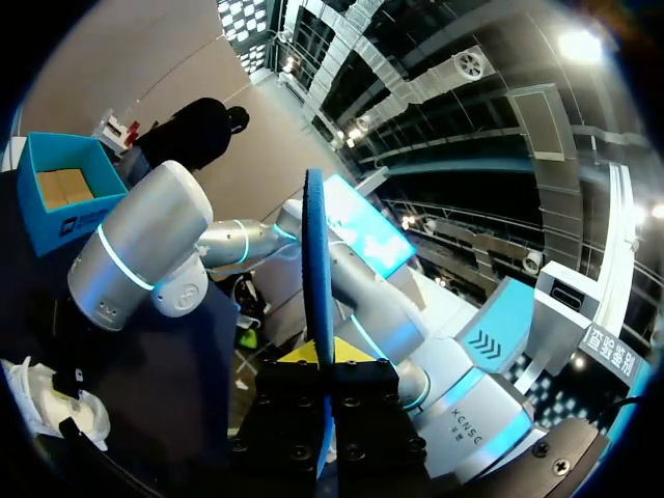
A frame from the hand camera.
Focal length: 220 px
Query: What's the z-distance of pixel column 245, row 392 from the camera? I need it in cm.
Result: The distance between the lens and pixel column 245, row 392 is 147.3 centimeters.
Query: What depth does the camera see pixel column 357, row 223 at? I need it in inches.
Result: Measured from the camera, pixel column 357, row 223 is 72.0 inches away.
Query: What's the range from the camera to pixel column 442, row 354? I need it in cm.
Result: Along the camera's viewing axis, pixel column 442, row 354 is 46.5 centimeters out.
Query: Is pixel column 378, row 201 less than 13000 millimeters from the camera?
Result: Yes
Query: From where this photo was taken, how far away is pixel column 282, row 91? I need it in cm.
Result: The camera sees pixel column 282, row 91 at a depth of 579.1 centimeters.
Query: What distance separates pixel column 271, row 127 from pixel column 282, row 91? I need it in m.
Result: The distance from pixel column 271, row 127 to pixel column 282, row 91 is 5.599 meters.
